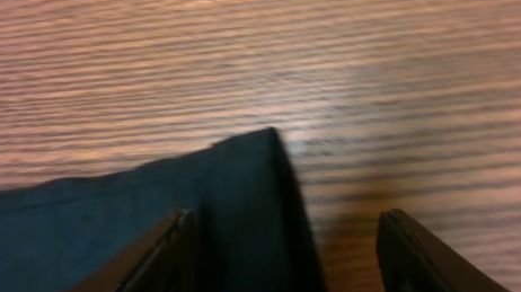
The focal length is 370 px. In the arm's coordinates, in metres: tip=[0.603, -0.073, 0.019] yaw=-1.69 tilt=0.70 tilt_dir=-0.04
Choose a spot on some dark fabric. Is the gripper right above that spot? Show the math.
Dark fabric: at (19, 241)
Spot straight below the gripper: (289, 222)
Gap right in the picture ≈ -0.093 m
Gap up in the picture ≈ -0.008 m
Picture right, in the arm's axes = (cos(yaw), sin(yaw)) = (cos(-1.69), sin(-1.69)) = (-0.119, -0.993)
Picture up, in the arm's axes = (-sin(yaw), cos(yaw)) = (0.993, -0.119)
Move = gap right × picture right + gap up × picture up = -0.093 × (-0.119, -0.993) + (-0.008) × (0.993, -0.119) = (0.003, 0.093) m
New position = tip + move = (0.603, -0.073) + (0.003, 0.093) = (0.606, 0.020) m
Distance to move = √(0.003² + 0.093²) = 0.093 m
Lined up (within 0.02 m)? 0.093 ≥ 0.02, so no
